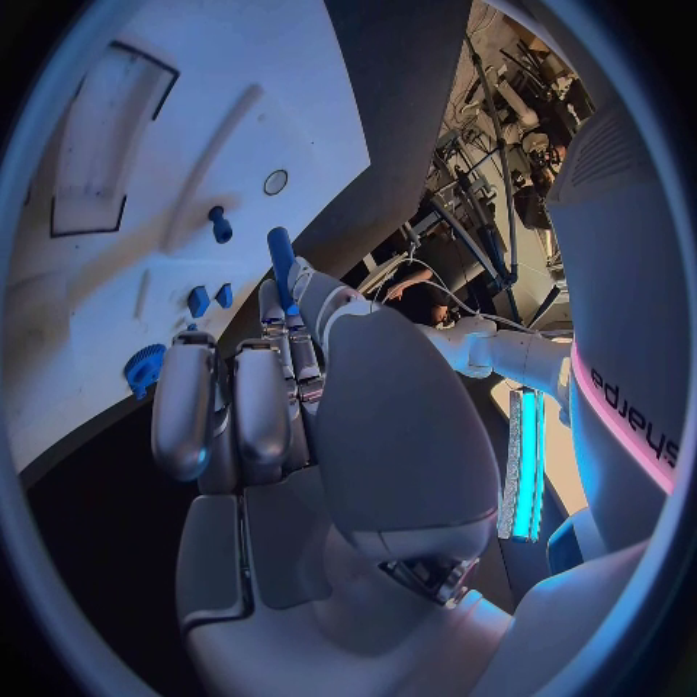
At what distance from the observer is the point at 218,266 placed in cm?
16.3

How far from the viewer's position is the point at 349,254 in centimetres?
49.4

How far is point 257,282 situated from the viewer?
0.876ft

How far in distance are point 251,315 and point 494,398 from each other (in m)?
2.605

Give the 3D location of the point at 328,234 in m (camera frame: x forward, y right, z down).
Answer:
(0.311, -0.024, -0.154)

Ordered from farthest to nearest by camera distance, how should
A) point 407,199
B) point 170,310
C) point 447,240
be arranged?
point 447,240 > point 407,199 > point 170,310

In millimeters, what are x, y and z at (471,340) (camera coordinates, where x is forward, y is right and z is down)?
(394, 295, -13)

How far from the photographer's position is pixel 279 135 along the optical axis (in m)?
0.096

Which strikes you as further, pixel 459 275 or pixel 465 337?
pixel 459 275

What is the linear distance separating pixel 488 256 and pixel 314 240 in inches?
25.20

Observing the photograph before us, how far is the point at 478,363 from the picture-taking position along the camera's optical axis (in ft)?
1.291

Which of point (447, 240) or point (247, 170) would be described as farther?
point (447, 240)

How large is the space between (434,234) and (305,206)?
1.496 m

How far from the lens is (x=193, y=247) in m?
0.120

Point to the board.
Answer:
(189,132)

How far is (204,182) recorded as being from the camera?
0.085 m

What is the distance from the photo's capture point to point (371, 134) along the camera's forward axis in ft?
0.507

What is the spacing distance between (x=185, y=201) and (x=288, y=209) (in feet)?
0.347

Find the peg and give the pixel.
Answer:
(279, 257)
